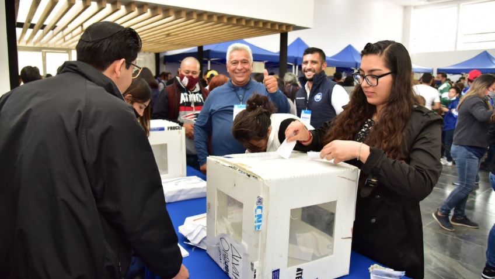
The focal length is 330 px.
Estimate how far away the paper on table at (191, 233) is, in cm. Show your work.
Opposite edges: (203, 213), (203, 249)
True size ≈ 13.9 cm
Apparent size = 249 - 213 = 36 px
Depth = focal length · true size / apparent size = 330 · 13.9 / 36 = 127.4 cm
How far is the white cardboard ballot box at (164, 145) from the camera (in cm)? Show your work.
Opposite edges: (165, 119), (167, 178)
True size ≈ 35.5 cm
Apparent size = √((167 - 165)² + (178 - 119)²) = 59 px
Depth = focal length · true size / apparent size = 330 · 35.5 / 59 = 198.6 cm
